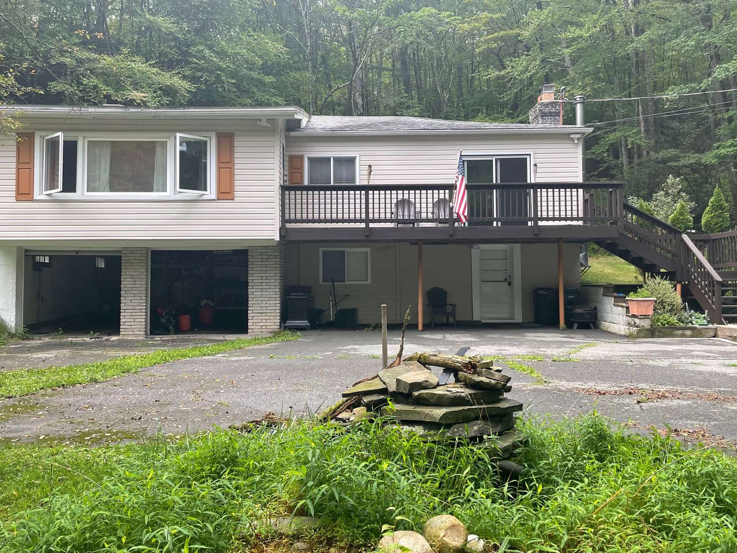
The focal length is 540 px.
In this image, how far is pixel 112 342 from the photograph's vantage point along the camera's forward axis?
11.7 metres

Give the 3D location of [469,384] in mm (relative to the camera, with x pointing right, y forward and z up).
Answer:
(672, 3616, -721)

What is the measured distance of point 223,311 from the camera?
1725 cm

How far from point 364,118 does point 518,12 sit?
19.1 metres

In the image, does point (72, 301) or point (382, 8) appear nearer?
point (72, 301)

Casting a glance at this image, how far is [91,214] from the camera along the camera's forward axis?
1209 cm

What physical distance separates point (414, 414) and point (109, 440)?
9.09 ft

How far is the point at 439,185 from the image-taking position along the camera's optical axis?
12.7 metres

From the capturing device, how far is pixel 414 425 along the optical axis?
3476 millimetres

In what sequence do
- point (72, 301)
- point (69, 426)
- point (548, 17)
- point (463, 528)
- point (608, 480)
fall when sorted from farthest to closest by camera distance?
1. point (548, 17)
2. point (72, 301)
3. point (69, 426)
4. point (608, 480)
5. point (463, 528)

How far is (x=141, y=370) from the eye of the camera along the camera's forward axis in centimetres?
792

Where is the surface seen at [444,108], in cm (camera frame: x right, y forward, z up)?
(452, 3177, 1000)

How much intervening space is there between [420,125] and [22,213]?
10.2m

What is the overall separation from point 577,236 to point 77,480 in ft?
37.5

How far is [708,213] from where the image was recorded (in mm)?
17487

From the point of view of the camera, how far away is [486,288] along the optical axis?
1519cm

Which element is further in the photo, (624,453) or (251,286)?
(251,286)

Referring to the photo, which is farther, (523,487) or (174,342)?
(174,342)

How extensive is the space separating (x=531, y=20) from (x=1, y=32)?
22951 millimetres

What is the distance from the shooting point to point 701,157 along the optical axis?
23.6m

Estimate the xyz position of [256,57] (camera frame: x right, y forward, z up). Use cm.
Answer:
(-519, 2447, 1011)

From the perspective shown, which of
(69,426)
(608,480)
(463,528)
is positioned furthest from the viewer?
(69,426)

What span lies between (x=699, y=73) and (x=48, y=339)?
31.8 metres
